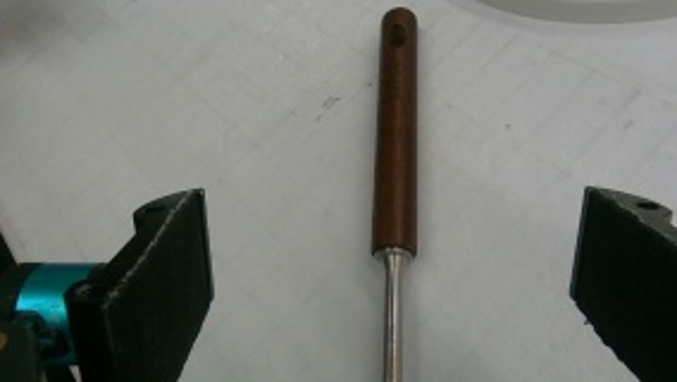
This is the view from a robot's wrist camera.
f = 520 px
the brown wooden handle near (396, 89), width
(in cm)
1.6
